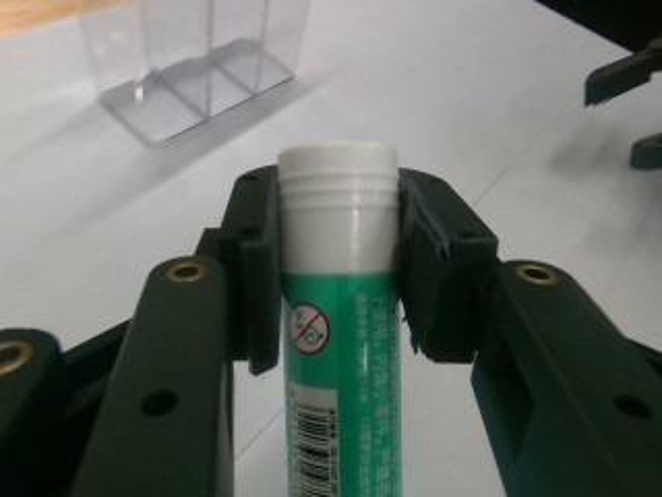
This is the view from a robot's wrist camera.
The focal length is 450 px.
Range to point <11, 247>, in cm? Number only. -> 20.4
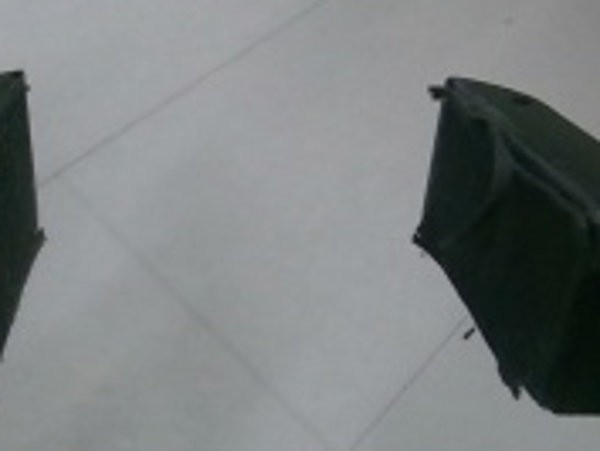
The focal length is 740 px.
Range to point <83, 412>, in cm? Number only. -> 14.9
